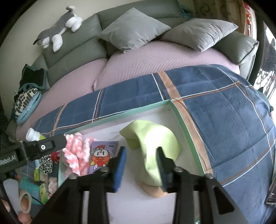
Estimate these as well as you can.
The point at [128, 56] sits 0.505 metres from the camera.
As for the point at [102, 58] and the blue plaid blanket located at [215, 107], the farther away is the point at [102, 58].
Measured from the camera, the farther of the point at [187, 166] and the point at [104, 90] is the point at [104, 90].
